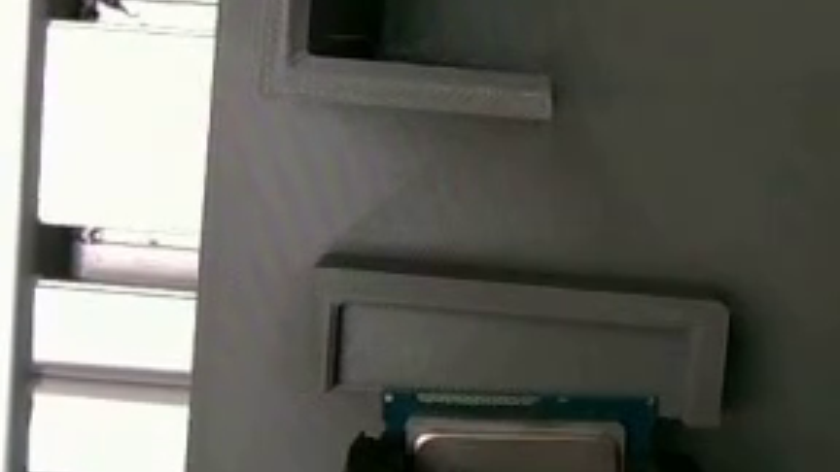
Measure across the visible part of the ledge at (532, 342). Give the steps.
Physical size ≈ 5.6 cm
Edge pixels: (317, 321), (720, 361)
Size in pixels = √((720 - 317)² + (361 - 321)²) = 405 px
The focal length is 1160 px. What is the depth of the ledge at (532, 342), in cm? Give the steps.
Distance from the camera = focal length · physical size / size in pixels = 1160 · 5.6 / 405 = 16.0 cm
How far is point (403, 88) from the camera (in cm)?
13.4
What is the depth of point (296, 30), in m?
0.13
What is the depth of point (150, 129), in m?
0.17
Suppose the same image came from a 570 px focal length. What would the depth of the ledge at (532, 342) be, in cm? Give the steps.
Distance from the camera = focal length · physical size / size in pixels = 570 · 5.6 / 405 = 7.9 cm
